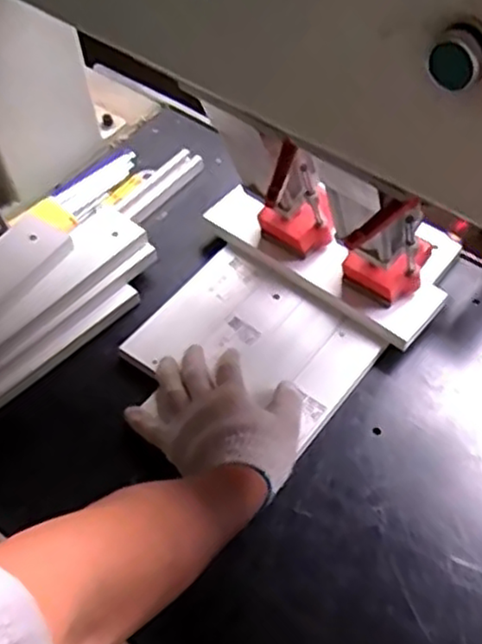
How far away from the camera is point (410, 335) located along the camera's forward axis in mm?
692

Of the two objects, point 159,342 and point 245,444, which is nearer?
point 245,444

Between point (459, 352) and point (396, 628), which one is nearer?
point (396, 628)

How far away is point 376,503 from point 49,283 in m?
0.387

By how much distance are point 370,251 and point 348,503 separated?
0.758 feet

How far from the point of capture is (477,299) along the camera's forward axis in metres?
0.761

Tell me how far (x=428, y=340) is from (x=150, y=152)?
1.410 feet

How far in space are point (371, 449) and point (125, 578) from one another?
34.9 cm

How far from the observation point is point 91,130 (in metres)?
0.896

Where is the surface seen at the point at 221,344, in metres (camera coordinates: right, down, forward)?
(-0.019, 0.024, 0.712)

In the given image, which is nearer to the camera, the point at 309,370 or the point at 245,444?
the point at 245,444

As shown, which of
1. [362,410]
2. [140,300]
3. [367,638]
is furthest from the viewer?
[140,300]

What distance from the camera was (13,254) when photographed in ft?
2.318

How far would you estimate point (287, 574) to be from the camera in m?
0.576

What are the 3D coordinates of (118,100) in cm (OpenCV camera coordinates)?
(-16.3, -29.3, 97.4)

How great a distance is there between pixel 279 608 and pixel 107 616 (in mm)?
239

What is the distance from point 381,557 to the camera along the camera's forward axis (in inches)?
22.81

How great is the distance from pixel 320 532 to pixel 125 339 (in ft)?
0.924

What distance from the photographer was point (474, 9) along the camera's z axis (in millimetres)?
342

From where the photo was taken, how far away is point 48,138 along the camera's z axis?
85.9 centimetres

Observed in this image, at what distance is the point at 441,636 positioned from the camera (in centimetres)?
53.9

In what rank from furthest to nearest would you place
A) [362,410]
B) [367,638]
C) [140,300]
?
[140,300] > [362,410] > [367,638]

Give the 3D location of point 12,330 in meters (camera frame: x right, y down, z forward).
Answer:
(-0.221, 0.010, 0.684)
